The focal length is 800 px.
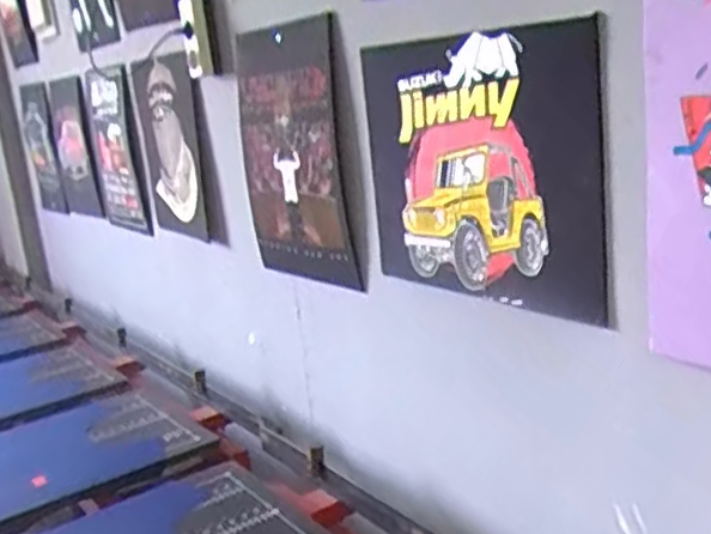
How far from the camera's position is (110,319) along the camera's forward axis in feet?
6.875

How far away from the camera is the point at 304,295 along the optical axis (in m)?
1.349

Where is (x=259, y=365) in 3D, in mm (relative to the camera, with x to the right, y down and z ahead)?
(-182, 187, 1509)

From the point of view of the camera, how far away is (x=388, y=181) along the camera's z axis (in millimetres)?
1074

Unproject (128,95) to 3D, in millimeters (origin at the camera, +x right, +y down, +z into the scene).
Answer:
(-484, -366, 1703)

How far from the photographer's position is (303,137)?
1.174 m

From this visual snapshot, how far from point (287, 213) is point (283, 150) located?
0.332 feet

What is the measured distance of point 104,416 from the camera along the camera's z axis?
5.213 feet

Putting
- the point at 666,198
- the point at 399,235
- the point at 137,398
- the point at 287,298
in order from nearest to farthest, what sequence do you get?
the point at 666,198
the point at 399,235
the point at 287,298
the point at 137,398

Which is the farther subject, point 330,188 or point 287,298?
point 287,298

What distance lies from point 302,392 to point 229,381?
0.182 m

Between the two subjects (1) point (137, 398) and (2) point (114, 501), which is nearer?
(2) point (114, 501)

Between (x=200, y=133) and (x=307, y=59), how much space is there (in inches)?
15.87

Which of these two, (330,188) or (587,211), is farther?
(330,188)

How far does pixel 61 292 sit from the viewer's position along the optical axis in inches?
90.01

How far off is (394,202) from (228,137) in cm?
46.7

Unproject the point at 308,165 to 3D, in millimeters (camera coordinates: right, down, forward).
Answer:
(-70, -150, 1181)

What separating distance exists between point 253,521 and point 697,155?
2.502 feet

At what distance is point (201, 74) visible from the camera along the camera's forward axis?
4.489ft

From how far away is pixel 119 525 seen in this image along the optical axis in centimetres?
115.3

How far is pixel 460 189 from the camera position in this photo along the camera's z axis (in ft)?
3.089

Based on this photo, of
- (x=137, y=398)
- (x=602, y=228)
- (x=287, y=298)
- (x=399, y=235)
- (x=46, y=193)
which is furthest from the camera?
(x=46, y=193)

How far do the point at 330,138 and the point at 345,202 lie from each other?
0.311 feet
